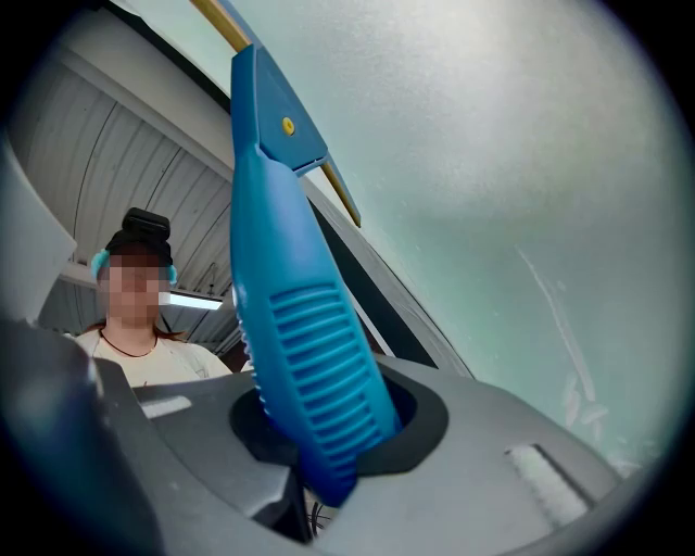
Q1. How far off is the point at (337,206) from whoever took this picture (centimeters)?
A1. 49.4 centimeters, roughly.

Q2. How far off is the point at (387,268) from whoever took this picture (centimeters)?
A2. 39.6 centimeters, roughly.

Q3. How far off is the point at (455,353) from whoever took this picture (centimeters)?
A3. 29.4 centimeters, roughly.

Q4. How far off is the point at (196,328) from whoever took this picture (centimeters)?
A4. 248.6 centimeters, roughly.

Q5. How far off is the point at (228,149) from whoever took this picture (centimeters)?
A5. 90.6 centimeters, roughly.

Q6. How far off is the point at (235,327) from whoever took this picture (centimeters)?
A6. 327.8 centimeters, roughly.

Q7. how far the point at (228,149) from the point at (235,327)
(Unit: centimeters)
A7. Best guess: 363.8 centimeters.

